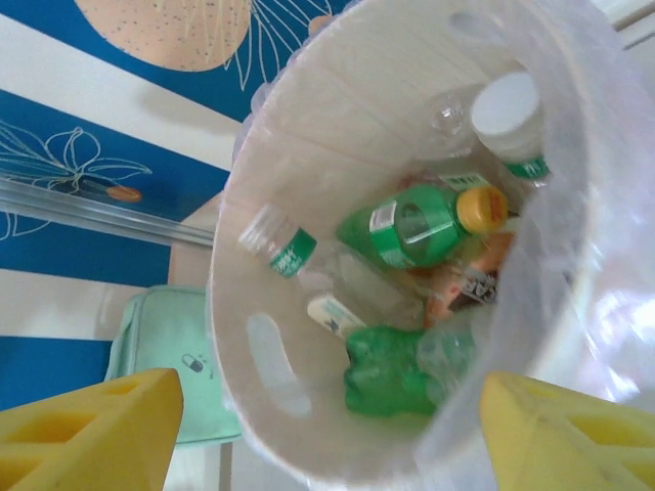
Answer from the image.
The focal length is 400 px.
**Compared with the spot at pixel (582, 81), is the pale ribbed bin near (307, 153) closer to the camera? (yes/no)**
no

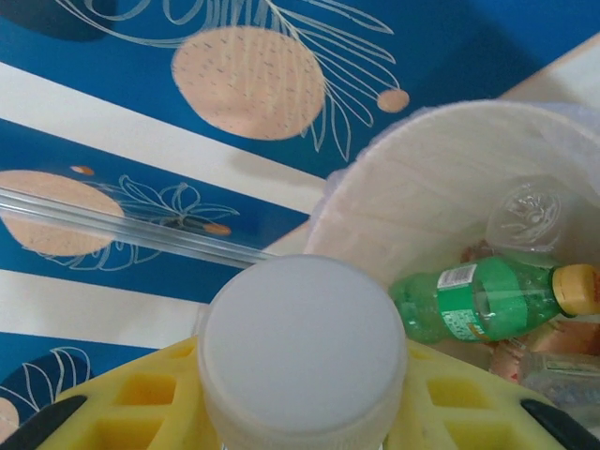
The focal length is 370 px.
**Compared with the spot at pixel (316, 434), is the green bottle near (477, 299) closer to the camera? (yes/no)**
no

